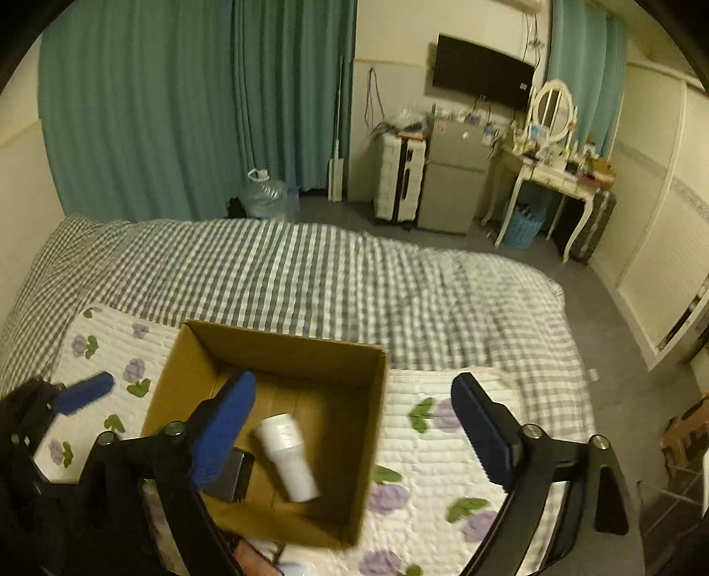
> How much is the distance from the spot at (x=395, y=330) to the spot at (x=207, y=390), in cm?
27.4 cm or so.
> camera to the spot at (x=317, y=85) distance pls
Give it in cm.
Depth: 159.3 cm.
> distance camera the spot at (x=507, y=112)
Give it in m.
1.465 m, roughly.
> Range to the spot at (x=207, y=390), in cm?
The depth is 30.5 cm.
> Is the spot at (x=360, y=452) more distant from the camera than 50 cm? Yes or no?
no
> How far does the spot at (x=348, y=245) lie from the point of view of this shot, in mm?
Maybe 491 mm.
